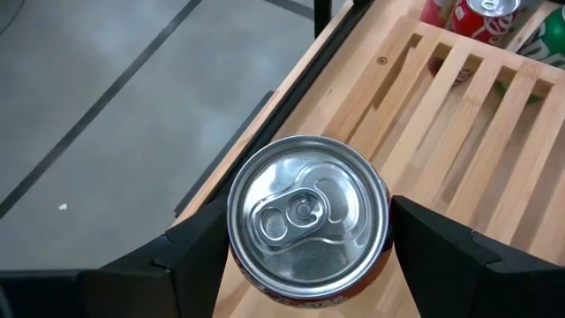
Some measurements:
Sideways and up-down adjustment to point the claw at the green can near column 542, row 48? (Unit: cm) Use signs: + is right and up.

+28.6, +6.6

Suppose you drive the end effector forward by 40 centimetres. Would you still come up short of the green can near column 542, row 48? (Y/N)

N

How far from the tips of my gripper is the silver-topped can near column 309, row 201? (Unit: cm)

1.6

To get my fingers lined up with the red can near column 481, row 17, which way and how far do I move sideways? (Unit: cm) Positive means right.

+20.7

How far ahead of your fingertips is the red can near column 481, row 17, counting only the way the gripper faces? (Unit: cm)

25.2

